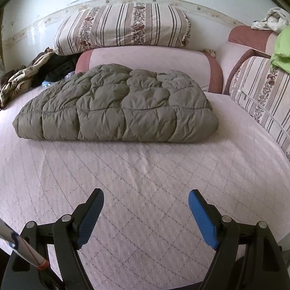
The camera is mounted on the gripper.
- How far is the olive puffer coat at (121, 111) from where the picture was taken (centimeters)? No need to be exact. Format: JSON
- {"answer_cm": 26}
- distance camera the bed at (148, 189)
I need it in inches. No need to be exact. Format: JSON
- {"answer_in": 9}
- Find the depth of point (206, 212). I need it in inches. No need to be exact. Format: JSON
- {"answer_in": 3}
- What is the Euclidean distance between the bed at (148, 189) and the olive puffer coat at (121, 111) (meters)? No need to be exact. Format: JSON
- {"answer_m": 0.15}
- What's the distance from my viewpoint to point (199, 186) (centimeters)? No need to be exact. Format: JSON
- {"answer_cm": 23}
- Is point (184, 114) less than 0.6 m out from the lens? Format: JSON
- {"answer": true}
